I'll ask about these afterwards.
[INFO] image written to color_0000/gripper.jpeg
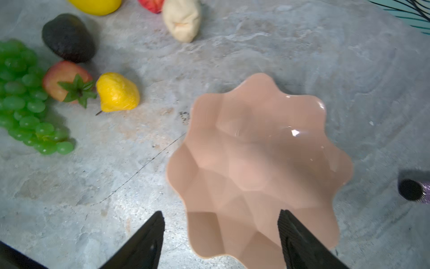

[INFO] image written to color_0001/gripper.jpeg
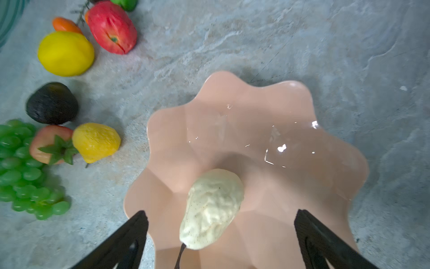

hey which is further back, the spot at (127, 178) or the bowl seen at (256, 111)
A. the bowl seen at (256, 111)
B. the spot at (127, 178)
B
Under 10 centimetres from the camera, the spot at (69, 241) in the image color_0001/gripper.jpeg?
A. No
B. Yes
A
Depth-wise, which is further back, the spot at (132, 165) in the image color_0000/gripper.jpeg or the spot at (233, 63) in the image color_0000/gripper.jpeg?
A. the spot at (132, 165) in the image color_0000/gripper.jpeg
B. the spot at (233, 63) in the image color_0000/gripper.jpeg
B
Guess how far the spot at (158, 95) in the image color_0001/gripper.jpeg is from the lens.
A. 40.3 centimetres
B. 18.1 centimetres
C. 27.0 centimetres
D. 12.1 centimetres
C
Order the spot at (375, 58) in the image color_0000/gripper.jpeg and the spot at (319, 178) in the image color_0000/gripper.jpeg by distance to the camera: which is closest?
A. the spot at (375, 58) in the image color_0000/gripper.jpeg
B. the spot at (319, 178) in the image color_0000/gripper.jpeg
B
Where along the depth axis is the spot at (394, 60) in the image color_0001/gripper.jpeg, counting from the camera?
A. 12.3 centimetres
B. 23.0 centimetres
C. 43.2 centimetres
B
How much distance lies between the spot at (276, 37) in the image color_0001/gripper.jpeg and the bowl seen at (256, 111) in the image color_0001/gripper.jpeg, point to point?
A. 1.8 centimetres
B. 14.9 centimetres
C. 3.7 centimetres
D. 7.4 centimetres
B
